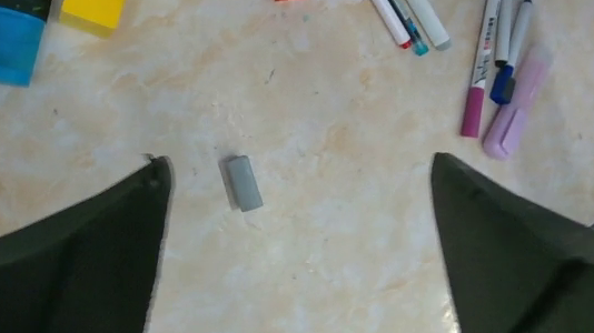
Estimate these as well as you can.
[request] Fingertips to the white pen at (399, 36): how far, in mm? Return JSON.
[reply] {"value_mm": 217}
